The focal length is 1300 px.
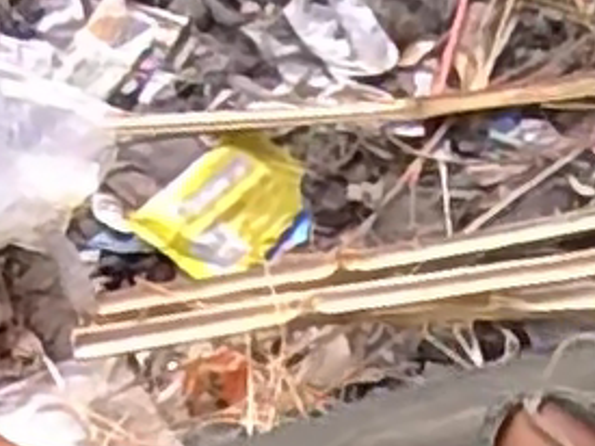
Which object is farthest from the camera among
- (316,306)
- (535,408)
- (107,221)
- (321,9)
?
(321,9)

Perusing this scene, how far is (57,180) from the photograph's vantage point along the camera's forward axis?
1.053 m

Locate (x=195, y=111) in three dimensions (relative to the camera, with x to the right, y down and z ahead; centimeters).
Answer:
(-8.9, -9.8, 114.4)

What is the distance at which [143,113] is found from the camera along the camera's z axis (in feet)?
3.662

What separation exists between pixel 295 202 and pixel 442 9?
0.256 m

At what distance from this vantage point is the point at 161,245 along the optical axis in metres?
1.044

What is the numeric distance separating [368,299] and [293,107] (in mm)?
234

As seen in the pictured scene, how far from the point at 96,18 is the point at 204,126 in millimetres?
170

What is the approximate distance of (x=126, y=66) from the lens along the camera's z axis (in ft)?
3.850

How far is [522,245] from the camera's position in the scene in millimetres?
1032

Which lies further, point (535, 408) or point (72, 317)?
point (72, 317)

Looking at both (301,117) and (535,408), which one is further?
(301,117)

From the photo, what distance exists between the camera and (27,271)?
103.8 centimetres

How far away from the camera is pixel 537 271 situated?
1.012 m

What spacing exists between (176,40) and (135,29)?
4.0cm

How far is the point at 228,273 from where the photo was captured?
103.4cm

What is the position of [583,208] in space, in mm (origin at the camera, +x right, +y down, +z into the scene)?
(239, -12, 1078)

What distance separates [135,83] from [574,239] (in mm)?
410

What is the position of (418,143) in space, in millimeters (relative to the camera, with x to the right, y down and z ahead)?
(105, -68, 1119)

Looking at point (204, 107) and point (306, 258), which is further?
point (204, 107)

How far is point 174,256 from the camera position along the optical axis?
3.415ft

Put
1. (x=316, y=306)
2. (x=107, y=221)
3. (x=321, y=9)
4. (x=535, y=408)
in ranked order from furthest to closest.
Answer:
1. (x=321, y=9)
2. (x=107, y=221)
3. (x=316, y=306)
4. (x=535, y=408)

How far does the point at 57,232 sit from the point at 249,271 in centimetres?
15.8
